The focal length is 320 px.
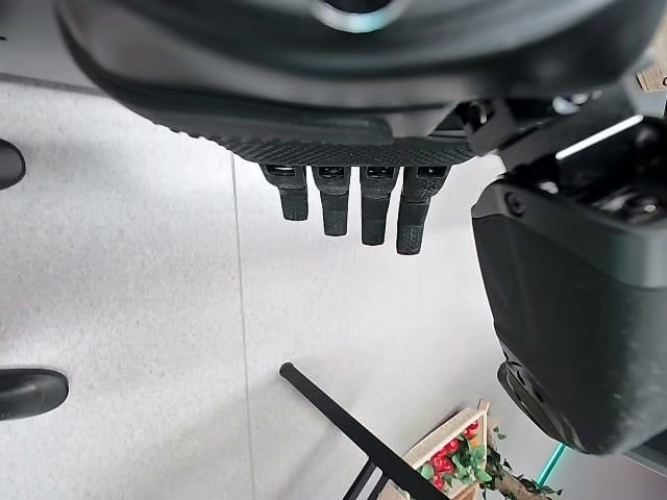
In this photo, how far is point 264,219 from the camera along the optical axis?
576 mm

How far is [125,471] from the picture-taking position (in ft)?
1.644

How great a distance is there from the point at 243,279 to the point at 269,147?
1.697 feet

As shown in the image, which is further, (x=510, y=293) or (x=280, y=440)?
(x=280, y=440)

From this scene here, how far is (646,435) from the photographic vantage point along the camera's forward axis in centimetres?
6.2

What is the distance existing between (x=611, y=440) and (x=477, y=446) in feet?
4.606

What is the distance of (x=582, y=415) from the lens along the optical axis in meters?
0.068

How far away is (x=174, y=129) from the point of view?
0.205 ft

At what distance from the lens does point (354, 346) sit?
2.622 feet

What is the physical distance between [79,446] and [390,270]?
2.213 feet

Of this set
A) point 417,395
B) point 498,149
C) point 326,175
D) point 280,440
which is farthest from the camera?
point 417,395

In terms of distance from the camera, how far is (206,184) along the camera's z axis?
19.77 inches

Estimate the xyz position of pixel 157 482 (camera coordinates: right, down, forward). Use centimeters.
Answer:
(-33.0, 38.1, 53.7)

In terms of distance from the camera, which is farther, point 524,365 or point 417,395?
point 417,395

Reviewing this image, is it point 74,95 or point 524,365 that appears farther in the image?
point 74,95

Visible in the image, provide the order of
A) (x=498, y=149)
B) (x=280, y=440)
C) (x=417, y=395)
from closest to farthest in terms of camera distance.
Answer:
(x=498, y=149) → (x=280, y=440) → (x=417, y=395)

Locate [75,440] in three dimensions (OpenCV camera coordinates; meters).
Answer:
(-0.399, 0.260, 0.451)

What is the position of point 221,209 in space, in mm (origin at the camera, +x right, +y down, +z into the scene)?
(-214, -85, 525)

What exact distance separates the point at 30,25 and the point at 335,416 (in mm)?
578

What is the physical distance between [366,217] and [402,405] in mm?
979

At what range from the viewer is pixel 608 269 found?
52mm

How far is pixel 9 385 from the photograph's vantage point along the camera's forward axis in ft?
1.223

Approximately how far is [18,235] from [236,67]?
50.6 cm
